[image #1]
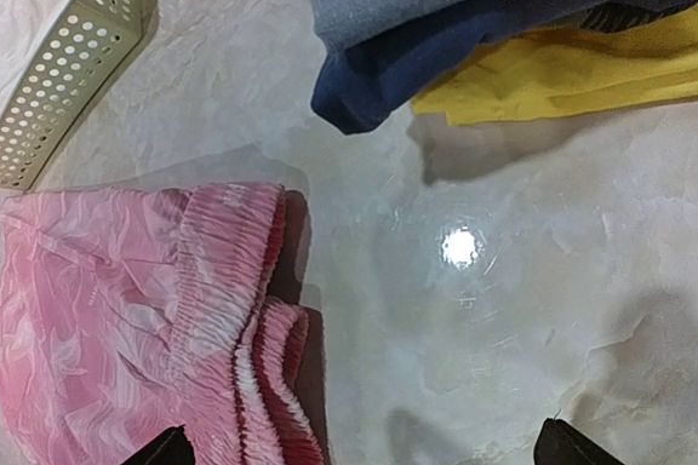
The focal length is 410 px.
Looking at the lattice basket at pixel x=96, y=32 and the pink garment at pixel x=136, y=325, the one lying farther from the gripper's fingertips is the lattice basket.
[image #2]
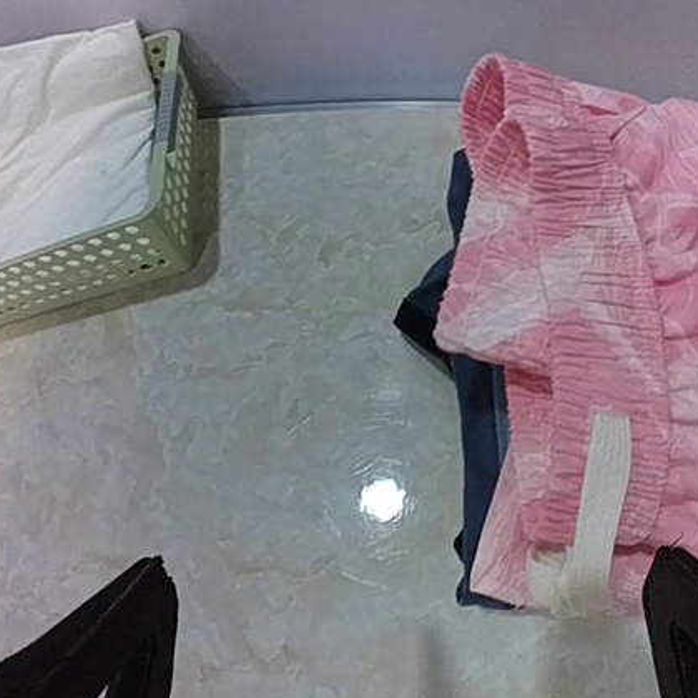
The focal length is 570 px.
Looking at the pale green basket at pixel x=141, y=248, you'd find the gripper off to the right in this shot.
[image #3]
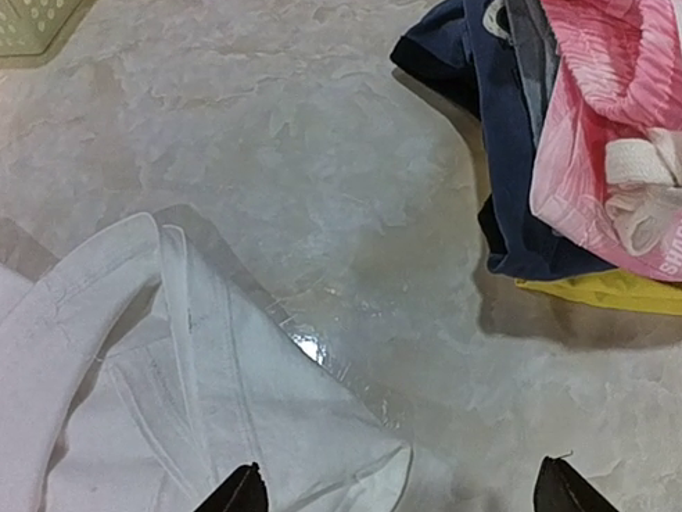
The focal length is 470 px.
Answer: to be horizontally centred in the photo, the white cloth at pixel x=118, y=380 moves right.
